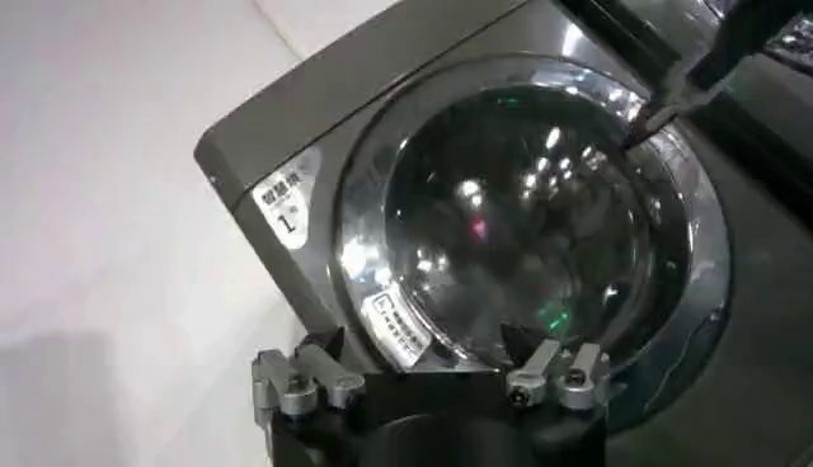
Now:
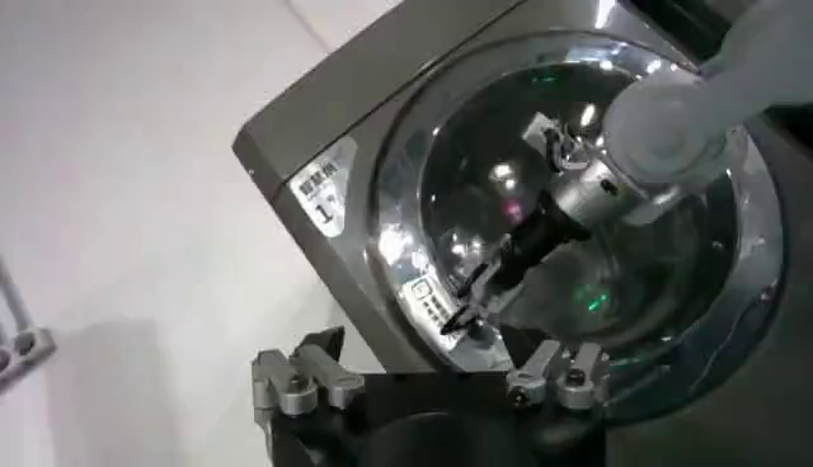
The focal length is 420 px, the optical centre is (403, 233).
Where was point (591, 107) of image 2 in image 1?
[556, 130]
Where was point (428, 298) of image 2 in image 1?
[389, 314]
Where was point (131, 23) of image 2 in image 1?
[96, 20]
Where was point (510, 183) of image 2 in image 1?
[476, 200]
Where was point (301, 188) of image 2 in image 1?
[264, 198]
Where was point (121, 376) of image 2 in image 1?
[63, 390]
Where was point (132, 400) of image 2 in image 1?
[75, 417]
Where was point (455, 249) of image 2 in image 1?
[420, 265]
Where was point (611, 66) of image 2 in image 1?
[575, 91]
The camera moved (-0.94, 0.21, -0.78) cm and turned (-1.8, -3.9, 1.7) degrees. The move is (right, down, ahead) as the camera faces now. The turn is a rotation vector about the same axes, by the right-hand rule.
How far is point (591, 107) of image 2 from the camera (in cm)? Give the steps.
In image 1: (556, 130)
Lens distortion: small
Without the rotation = (556, 130) rotated by (1.8, 3.9, -1.7) degrees = (587, 108)
Disparity in x = 587 - 591 = -4 px, too small to triangulate
Depth ~ 63.6 cm
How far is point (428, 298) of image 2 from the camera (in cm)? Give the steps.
In image 1: (389, 314)
Lens distortion: small
Without the rotation = (389, 314) rotated by (1.8, 3.9, -1.7) degrees = (420, 300)
Disparity in x = 420 - 428 = -8 px, too small to triangulate
Depth ~ 55.6 cm
